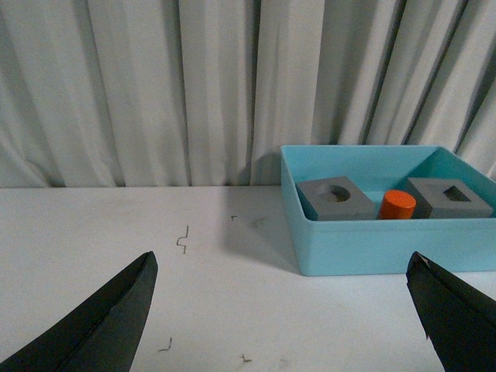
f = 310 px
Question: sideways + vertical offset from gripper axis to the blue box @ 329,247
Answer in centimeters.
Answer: 9.6cm right, 19.2cm down

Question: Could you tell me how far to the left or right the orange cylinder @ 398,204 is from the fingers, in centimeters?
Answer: 20.2cm right

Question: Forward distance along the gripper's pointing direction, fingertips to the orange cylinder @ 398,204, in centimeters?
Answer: About 28.5cm

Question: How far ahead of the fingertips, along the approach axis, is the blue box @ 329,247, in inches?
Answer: About 9.0in

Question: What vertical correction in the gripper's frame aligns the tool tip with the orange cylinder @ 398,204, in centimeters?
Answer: 16.4cm down

